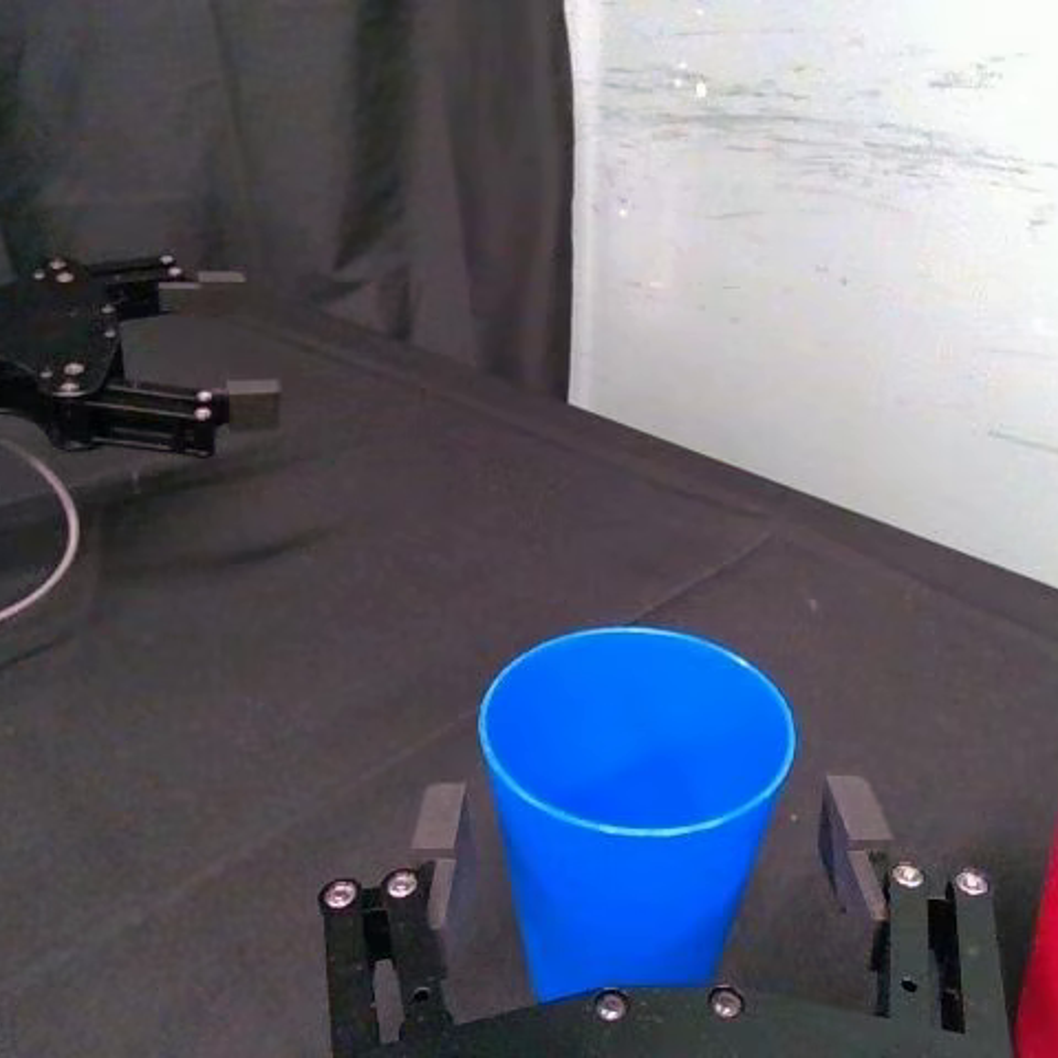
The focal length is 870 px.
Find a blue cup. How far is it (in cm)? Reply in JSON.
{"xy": [638, 743], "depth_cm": 21.7}
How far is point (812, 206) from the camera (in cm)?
70.7
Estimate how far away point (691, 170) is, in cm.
77.3
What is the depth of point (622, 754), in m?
0.22
